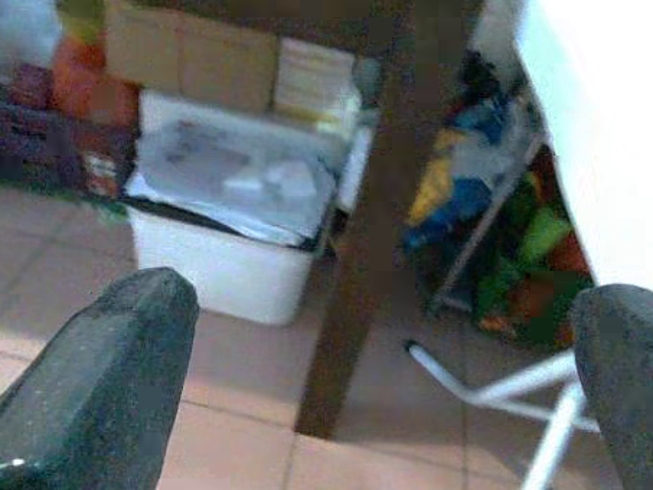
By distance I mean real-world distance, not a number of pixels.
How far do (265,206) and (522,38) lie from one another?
1.785 feet

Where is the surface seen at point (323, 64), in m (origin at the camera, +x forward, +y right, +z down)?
(1.048, -0.003, -0.321)

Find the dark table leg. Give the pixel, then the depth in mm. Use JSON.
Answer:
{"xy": [366, 199], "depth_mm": 639}

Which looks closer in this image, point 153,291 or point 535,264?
point 153,291

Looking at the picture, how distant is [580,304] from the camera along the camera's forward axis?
0.328ft

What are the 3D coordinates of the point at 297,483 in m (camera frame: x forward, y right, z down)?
(0.872, -0.042, 0.359)

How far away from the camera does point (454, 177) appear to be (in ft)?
2.845

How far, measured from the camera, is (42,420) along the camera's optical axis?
0.060 meters

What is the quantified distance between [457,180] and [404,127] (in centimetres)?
32.0

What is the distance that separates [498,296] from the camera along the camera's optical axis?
1049mm

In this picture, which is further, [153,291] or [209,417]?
[209,417]

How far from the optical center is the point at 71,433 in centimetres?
6.0

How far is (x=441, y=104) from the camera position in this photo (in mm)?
551

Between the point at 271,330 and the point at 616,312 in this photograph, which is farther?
the point at 271,330

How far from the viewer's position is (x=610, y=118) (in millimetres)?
303

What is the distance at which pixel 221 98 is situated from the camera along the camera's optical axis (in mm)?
1088

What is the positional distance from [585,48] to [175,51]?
81.3 centimetres

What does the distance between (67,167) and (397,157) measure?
2.909 feet
